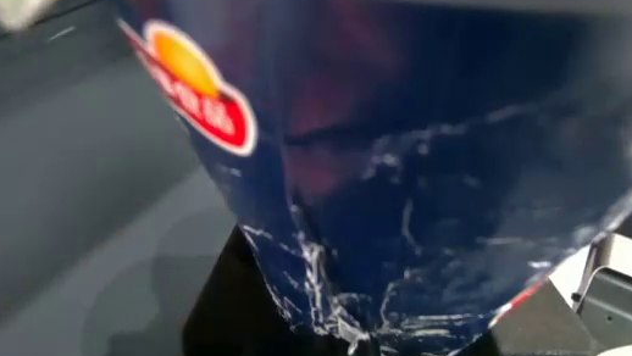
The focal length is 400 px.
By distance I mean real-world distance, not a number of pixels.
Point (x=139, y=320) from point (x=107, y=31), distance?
245 mm or so.

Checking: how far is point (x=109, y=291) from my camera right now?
Point (x=109, y=291) sits about 215 mm away.

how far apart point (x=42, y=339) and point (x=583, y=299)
roughly 447 mm

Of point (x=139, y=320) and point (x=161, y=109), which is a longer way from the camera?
Point (x=161, y=109).

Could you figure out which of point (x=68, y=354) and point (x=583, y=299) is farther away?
Farther: point (x=583, y=299)

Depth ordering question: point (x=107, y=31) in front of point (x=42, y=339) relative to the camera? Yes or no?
No.

